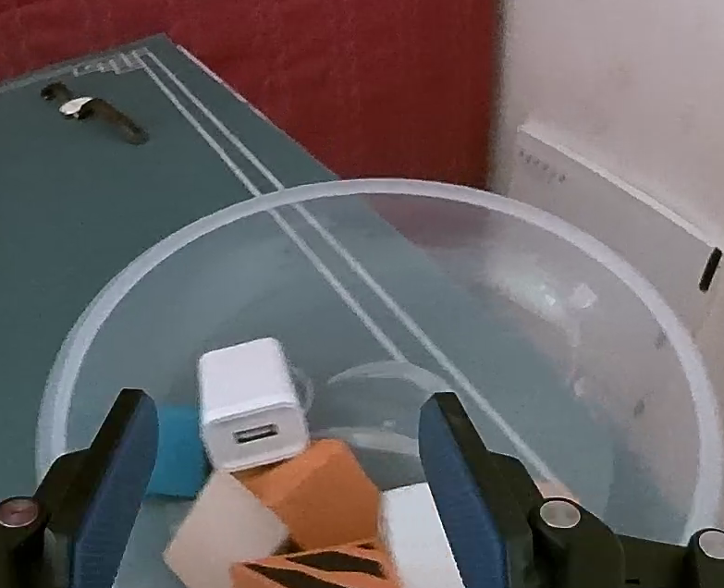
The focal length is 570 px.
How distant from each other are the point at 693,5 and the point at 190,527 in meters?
0.71

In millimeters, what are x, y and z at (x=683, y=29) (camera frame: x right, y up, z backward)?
(399, 303, -555)

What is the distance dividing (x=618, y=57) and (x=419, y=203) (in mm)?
580

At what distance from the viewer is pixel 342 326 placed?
23.9 centimetres

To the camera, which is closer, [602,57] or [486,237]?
[486,237]

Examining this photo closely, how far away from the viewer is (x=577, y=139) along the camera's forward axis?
78.8cm

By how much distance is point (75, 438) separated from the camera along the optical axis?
0.514ft

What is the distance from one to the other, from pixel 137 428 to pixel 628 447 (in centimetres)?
17.1

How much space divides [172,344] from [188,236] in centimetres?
4.7

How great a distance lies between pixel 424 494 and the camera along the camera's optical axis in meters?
0.14

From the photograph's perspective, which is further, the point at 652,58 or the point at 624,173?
the point at 624,173

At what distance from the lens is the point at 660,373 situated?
19.0cm

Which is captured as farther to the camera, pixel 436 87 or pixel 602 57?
pixel 436 87

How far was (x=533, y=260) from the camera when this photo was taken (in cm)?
24.7

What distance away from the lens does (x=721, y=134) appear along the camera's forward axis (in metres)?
0.57

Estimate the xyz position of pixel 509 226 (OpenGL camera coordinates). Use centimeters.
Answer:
(6.6, 3.0, -25.0)

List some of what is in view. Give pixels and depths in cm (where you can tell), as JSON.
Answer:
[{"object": "clear plastic bowl", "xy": [691, 366]}, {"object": "white charger", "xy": [249, 403], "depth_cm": 16.6}]

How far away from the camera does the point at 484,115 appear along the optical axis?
2.949 feet
